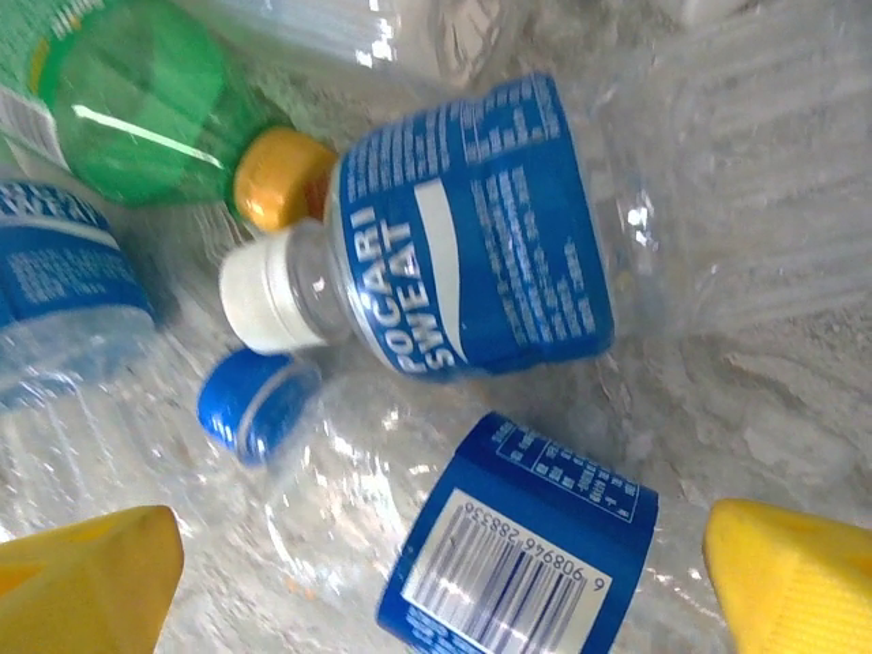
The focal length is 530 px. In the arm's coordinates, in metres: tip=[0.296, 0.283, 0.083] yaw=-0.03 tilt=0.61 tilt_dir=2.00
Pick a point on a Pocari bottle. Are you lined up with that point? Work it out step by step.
Pocari bottle: at (542, 548)
Spot straight below the gripper: (457, 516)
Gap right in the image ≈ 0.016 m
Gap up in the image ≈ -0.005 m
Image right, in the arm's axes = (cos(yaw), sin(yaw)) = (cos(-0.03), sin(-0.03)) = (1.000, -0.030)
Image up, in the arm's axes = (-sin(yaw), cos(yaw)) = (0.030, 1.000)
Move = gap right × image right + gap up × image up = 0.016 × (1.000, -0.030) + (-0.005) × (0.030, 1.000) = (0.016, -0.005) m
Target = tip + move = (0.296, 0.283) + (0.016, -0.005) = (0.312, 0.278) m
Length of the move = √(0.016² + (-0.005)²) = 0.017 m
Lined up (within 0.02 m)? 0.017 < 0.02, so yes
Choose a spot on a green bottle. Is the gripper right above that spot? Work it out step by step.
Green bottle: at (119, 89)
Spot straight below the gripper: (457, 516)
Gap right in the image ≈ -0.089 m
Gap up in the image ≈ 0.102 m
Image right, in the arm's axes = (cos(yaw), sin(yaw)) = (cos(-0.03), sin(-0.03)) = (1.000, -0.030)
Image up, in the arm's axes = (-sin(yaw), cos(yaw)) = (0.030, 1.000)
Move = gap right × image right + gap up × image up = -0.089 × (1.000, -0.030) + 0.102 × (0.030, 1.000) = (-0.086, 0.105) m
Target = tip + move = (0.296, 0.283) + (-0.086, 0.105) = (0.210, 0.388) m
Length of the move = √((-0.086)² + 0.105²) = 0.136 m
Lined up (within 0.02 m)? 0.136 ≥ 0.02, so no
